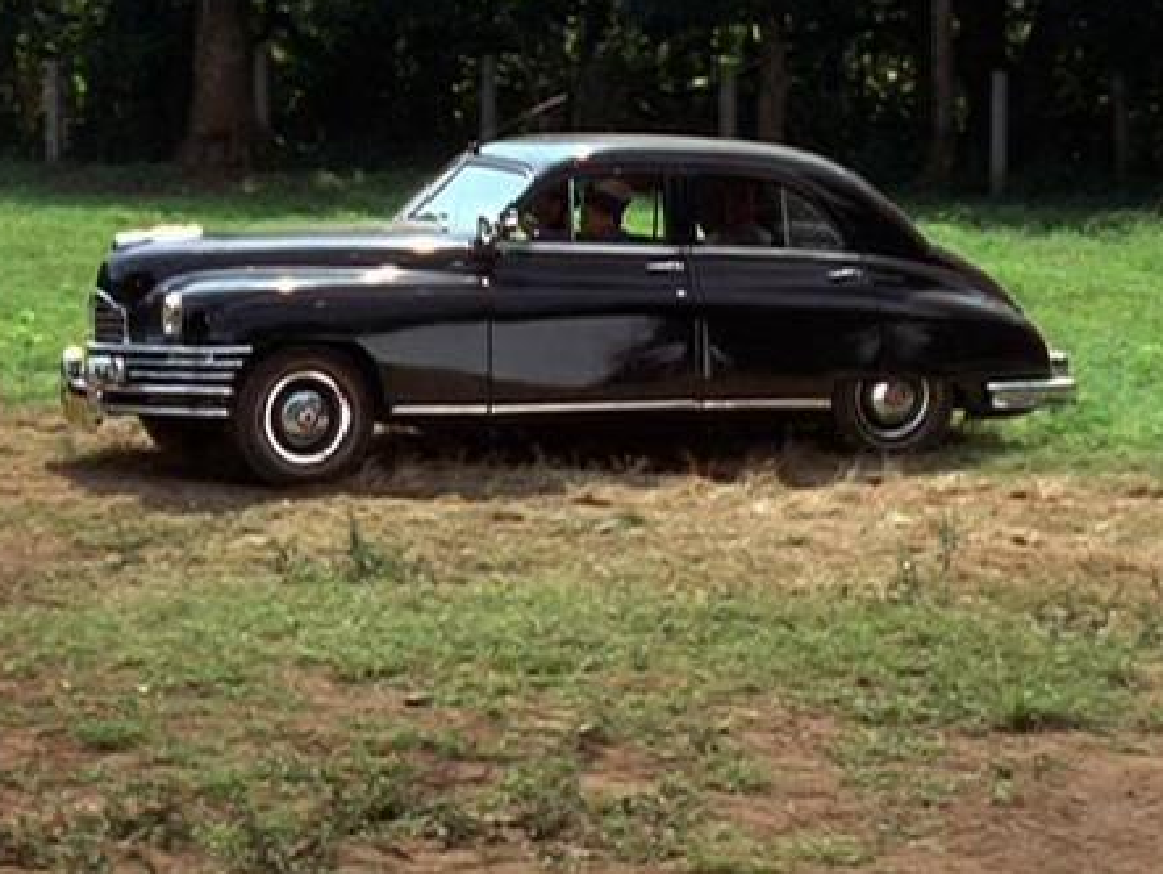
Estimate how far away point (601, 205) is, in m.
11.570
